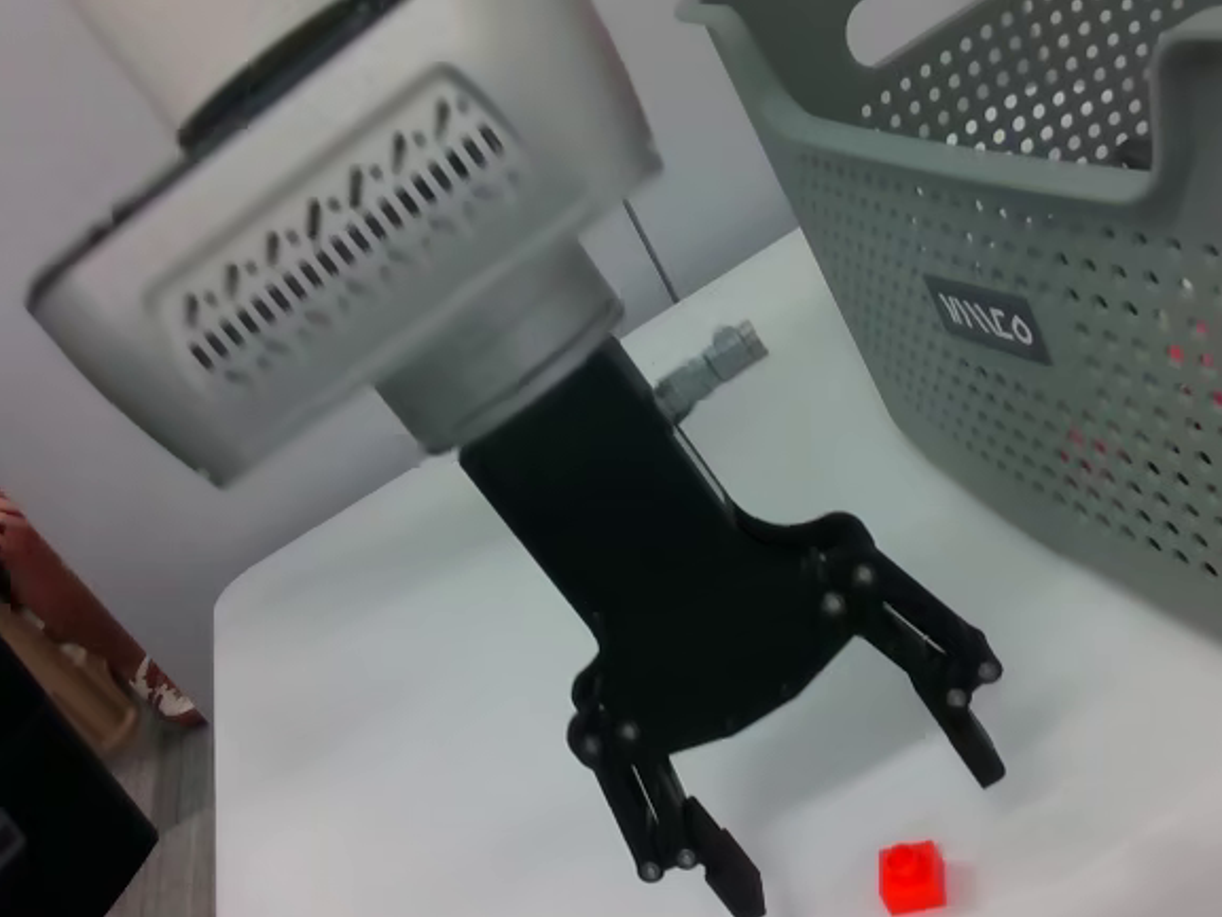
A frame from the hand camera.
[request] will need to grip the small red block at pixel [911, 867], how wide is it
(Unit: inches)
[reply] My estimate is 0.7 in.
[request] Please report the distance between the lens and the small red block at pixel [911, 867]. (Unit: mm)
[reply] About 340 mm from the camera.
